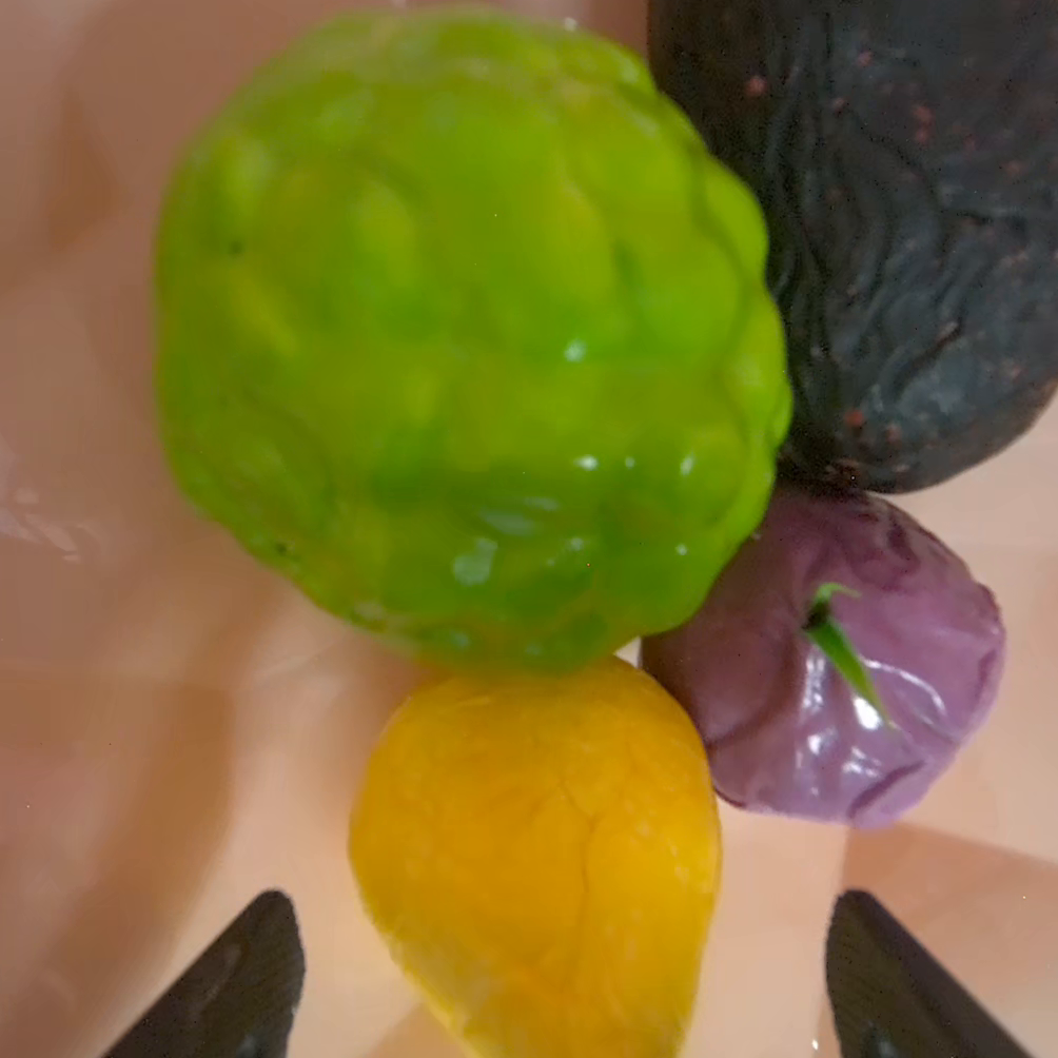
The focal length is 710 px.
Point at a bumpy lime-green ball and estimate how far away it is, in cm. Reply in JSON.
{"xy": [475, 369], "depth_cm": 6.1}
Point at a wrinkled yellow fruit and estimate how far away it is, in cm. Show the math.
Position in the image: (539, 807)
Edge pixels: (353, 867), (704, 939)
Span in the image = √((704 − 353)² + (939 − 867)²) = 358 px
Actual span ≈ 4.7 cm
Depth = focal length × actual span ÷ span in the image = 710 × 4.7 ÷ 358 = 9.3 cm
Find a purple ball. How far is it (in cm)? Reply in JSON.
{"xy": [805, 750], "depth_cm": 10.0}
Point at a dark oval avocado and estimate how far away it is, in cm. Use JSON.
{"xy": [868, 53], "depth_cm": 7.8}
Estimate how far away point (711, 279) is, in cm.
6.8
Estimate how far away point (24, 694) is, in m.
0.092
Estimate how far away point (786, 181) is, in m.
0.085
